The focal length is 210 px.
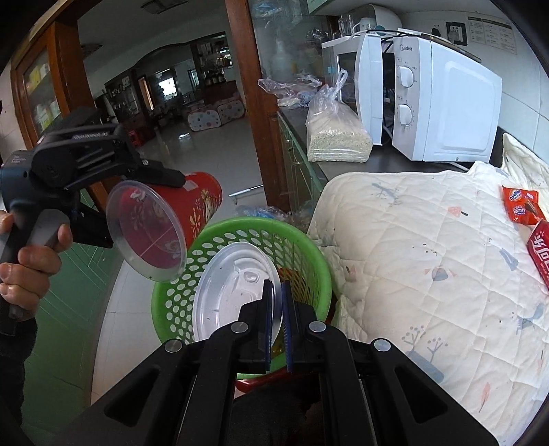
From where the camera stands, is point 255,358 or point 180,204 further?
point 180,204

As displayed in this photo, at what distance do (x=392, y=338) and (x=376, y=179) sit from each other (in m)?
0.230

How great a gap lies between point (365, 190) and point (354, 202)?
0.100ft

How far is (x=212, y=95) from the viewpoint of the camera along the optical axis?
12.175 ft

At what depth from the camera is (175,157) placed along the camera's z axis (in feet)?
8.834

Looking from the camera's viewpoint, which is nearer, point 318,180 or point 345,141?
point 345,141

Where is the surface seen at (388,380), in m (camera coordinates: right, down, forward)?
(0.037, 0.047, 0.048)

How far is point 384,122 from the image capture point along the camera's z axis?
35.5 centimetres

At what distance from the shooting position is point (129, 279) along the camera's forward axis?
1.225 meters

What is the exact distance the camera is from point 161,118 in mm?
4177

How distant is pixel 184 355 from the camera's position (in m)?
0.062

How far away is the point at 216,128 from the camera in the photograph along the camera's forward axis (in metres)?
3.403

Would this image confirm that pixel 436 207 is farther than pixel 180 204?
Yes

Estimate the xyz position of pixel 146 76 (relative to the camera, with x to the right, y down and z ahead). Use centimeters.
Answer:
(-309.6, -380.6, 332.5)

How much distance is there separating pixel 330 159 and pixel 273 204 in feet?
3.341

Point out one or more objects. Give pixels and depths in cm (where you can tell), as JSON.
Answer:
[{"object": "clear plastic lid", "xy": [233, 292]}, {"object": "quilted cloth", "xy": [429, 274], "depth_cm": 16.8}, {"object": "green basket", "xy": [309, 257], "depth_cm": 30.9}]

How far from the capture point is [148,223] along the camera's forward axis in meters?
0.173

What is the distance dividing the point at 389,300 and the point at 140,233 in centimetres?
24.1
